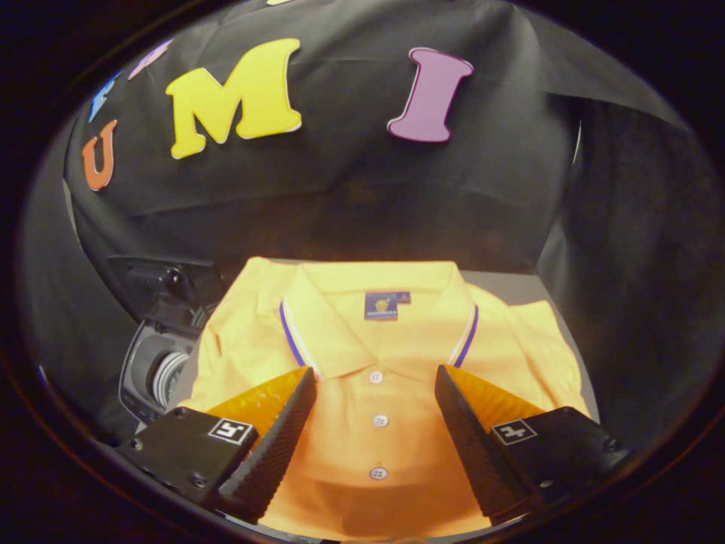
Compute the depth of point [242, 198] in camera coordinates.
53.8cm.
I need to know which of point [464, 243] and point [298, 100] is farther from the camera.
Point [464, 243].
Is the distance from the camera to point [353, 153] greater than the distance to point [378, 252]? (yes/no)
No.
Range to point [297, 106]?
37.5cm.
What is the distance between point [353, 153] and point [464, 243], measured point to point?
36.9cm.
